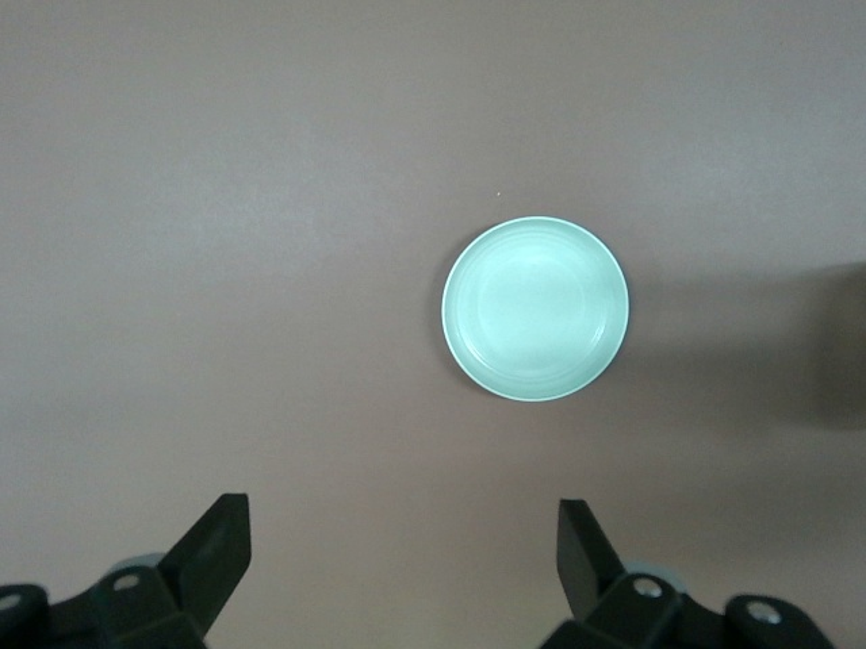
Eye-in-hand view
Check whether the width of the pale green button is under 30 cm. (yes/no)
Yes

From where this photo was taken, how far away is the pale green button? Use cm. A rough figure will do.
53 cm

